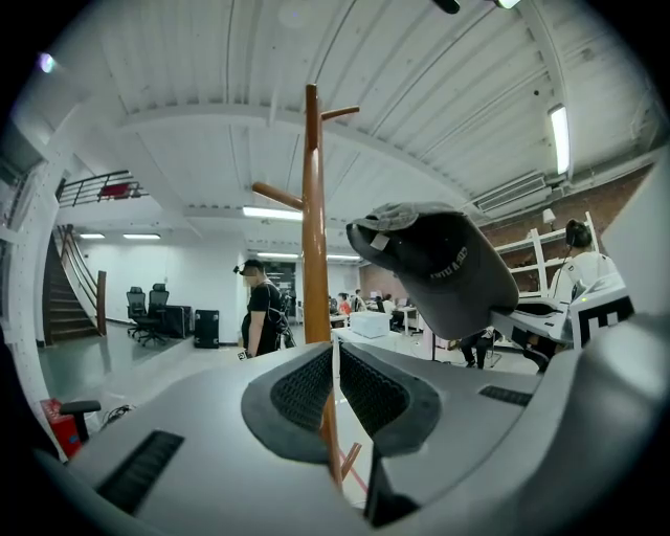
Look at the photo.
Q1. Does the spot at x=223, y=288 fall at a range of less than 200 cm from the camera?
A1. No

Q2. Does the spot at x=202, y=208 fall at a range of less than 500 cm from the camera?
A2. Yes

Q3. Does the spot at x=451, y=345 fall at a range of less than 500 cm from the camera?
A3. Yes

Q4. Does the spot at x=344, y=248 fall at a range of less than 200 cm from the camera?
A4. No

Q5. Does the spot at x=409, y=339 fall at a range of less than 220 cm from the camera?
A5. No

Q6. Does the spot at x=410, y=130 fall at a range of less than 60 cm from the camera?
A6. No

